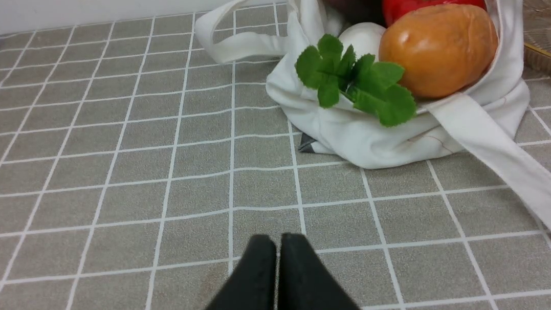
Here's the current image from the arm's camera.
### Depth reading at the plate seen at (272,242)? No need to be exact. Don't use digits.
No plate visible

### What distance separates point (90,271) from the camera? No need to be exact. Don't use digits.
Twenty-eight centimetres

